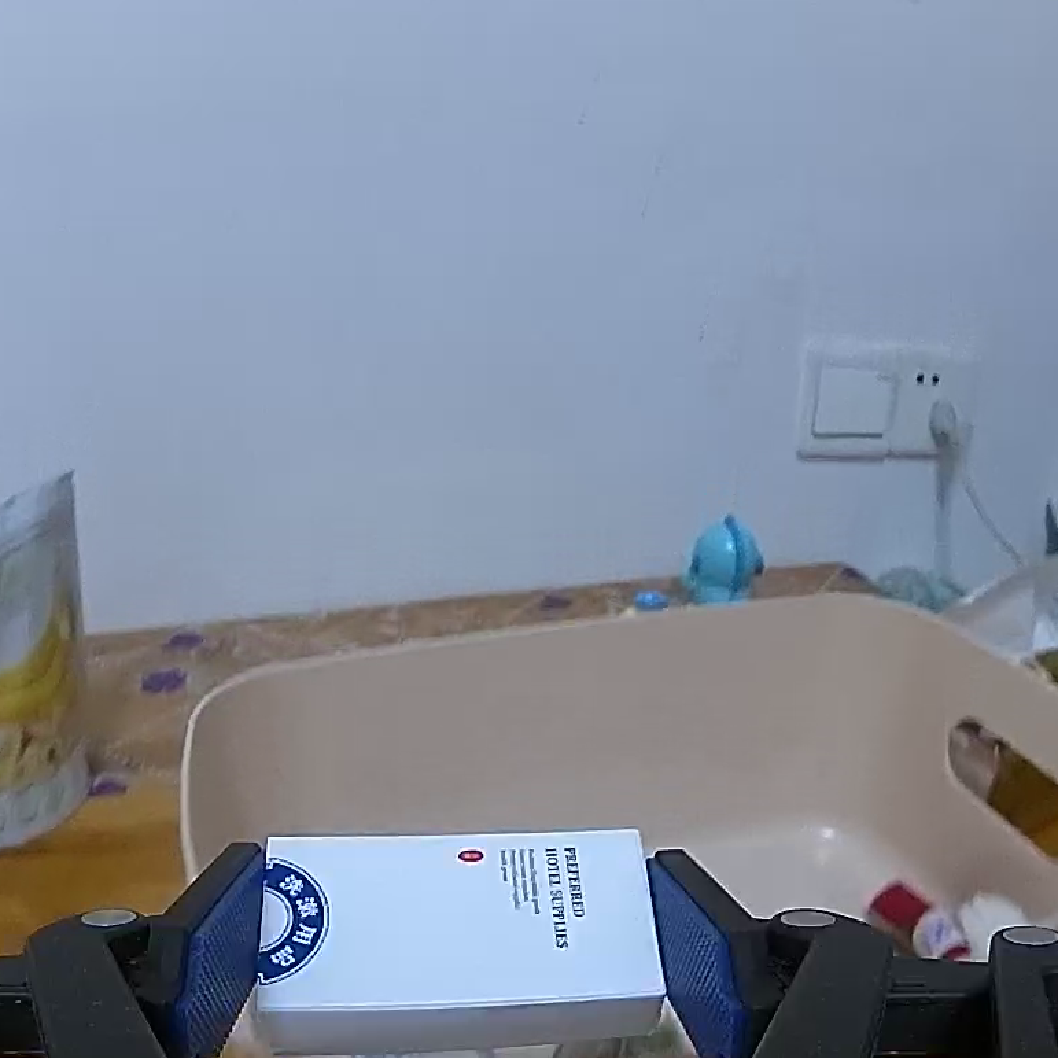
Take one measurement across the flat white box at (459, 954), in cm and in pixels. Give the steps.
Physical size ~ 3.1 cm
Edge pixels: (457, 834), (462, 1051)
Size in pixels = sqrt((462 - 457)**2 + (1051 - 834)**2) = 217 px
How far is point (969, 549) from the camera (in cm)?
82.9
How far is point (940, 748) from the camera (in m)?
0.392
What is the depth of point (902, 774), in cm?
41.2
